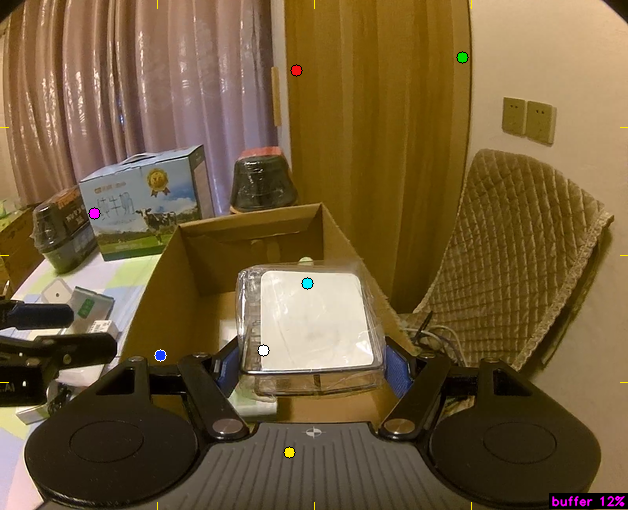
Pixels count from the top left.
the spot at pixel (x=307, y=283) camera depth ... 0.142 m.
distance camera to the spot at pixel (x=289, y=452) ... 0.050 m.
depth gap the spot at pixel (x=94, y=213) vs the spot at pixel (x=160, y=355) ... 0.242 m.
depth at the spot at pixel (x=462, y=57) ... 0.561 m.
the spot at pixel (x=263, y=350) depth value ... 0.121 m.
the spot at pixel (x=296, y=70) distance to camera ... 0.560 m.
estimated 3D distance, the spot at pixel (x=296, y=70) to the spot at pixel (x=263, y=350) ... 0.661 m.
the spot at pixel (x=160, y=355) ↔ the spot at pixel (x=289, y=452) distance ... 0.257 m.
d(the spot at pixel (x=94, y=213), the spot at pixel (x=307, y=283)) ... 0.604 m.
